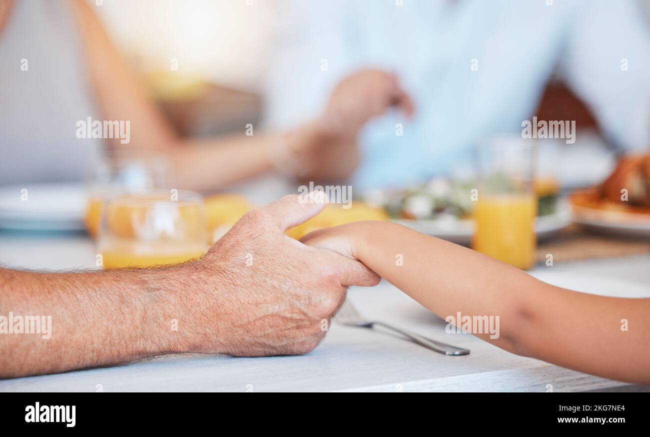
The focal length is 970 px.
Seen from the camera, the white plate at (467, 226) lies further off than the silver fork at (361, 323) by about 0.29 metres.
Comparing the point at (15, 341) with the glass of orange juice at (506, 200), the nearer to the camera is the point at (15, 341).
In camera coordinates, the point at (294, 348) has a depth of 0.84 metres.
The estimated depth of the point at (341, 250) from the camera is 0.85 metres.
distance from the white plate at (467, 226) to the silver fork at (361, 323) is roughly 0.33 metres
